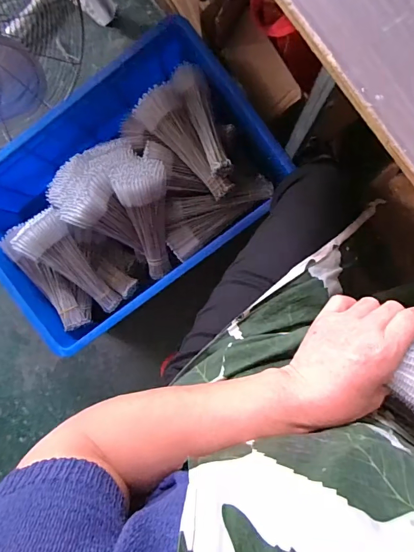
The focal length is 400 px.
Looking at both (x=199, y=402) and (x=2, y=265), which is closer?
(x=199, y=402)

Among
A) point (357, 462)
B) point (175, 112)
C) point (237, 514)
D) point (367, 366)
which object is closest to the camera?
point (237, 514)

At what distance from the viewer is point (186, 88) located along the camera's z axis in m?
0.777

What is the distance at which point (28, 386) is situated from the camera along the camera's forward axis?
1.072m

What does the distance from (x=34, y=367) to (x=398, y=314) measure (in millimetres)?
1008

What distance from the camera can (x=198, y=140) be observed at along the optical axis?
2.555ft

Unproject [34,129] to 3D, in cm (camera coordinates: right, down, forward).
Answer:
(-34.4, -29.2, 79.5)

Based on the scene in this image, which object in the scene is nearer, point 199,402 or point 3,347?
point 199,402

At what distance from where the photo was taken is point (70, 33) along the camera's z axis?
969 millimetres

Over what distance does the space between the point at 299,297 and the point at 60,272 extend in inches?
21.80

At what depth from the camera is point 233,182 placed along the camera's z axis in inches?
32.97

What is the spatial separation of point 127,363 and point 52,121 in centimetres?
64.5

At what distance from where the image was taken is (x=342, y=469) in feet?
0.798

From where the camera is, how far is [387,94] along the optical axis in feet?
1.092

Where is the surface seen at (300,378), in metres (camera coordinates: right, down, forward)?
(0.077, 0.084, 0.328)

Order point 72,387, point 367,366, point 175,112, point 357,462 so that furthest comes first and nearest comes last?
point 72,387
point 175,112
point 367,366
point 357,462

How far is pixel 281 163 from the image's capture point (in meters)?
0.767

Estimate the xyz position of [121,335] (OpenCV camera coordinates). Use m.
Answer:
(-0.233, 0.162, 1.088)

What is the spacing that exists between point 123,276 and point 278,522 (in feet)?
2.381

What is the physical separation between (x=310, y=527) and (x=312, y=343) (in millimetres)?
163

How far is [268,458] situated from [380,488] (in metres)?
0.072

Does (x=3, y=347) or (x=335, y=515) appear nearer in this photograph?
(x=335, y=515)

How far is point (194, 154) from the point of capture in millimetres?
781
